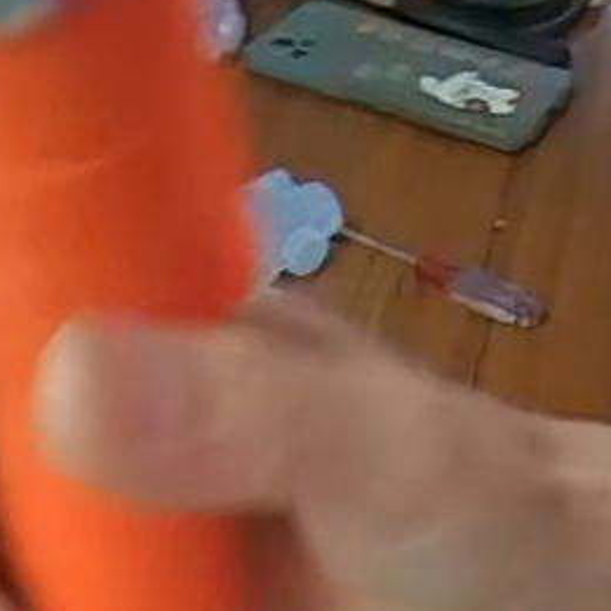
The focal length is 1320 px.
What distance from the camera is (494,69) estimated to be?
0.676 m

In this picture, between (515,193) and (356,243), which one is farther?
(515,193)

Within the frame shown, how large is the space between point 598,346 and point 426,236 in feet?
0.521

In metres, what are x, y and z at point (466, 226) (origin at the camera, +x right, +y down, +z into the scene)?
(0.081, -0.040, 0.658)

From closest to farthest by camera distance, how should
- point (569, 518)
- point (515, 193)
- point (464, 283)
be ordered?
point (569, 518)
point (464, 283)
point (515, 193)

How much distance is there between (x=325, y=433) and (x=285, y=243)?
1.258 ft

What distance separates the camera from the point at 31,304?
16.4 cm

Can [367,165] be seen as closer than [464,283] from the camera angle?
No

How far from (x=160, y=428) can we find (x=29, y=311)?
0.081ft

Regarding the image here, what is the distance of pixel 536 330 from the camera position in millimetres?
538

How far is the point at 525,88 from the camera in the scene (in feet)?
2.175

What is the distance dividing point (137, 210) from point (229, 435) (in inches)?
1.19

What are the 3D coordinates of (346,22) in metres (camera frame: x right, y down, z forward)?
(0.022, -0.156, 0.719)

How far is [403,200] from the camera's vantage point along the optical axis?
0.674 metres

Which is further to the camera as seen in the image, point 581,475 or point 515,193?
point 515,193

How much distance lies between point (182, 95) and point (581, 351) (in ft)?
1.320

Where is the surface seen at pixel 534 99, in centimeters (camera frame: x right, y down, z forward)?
(11.5, -10.4, 65.5)

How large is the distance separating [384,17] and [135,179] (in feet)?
1.913

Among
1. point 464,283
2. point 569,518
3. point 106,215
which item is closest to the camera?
point 106,215

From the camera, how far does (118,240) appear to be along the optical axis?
164mm

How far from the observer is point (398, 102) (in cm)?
66.2

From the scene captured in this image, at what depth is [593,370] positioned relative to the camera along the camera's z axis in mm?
540

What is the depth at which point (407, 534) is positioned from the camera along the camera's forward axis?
0.188m
